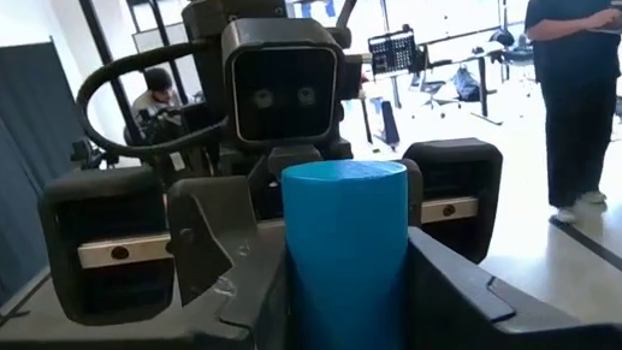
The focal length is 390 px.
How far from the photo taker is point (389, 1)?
4230 mm

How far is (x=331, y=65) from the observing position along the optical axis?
161 mm

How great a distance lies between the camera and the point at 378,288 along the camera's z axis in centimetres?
8.7

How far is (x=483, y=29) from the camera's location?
428.5cm

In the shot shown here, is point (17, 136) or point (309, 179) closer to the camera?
point (309, 179)

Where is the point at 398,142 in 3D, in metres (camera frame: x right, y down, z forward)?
(0.947, -0.349, 4.226)

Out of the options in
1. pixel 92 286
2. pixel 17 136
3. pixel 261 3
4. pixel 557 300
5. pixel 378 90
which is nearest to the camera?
pixel 92 286

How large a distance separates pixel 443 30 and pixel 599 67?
2.564 m

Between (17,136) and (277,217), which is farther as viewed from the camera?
(17,136)

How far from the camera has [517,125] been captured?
13.628 feet

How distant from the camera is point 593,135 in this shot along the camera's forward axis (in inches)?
83.60

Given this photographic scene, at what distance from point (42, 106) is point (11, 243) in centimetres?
123.8

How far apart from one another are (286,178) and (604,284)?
7.350ft

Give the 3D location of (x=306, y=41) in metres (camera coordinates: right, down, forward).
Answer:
(-0.002, -0.052, 0.155)

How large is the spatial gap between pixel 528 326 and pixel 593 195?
284.4 centimetres

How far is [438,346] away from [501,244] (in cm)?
247.2

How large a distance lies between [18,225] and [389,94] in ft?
12.058

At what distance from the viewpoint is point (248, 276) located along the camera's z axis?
2.98 inches

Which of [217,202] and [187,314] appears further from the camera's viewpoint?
[217,202]

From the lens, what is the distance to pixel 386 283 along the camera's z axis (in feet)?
0.288

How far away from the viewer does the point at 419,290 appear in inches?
3.43

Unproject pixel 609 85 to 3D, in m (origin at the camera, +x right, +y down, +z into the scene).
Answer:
(1.545, -0.461, 2.003)

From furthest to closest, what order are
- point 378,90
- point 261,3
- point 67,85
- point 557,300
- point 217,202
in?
point 378,90 → point 67,85 → point 557,300 → point 261,3 → point 217,202
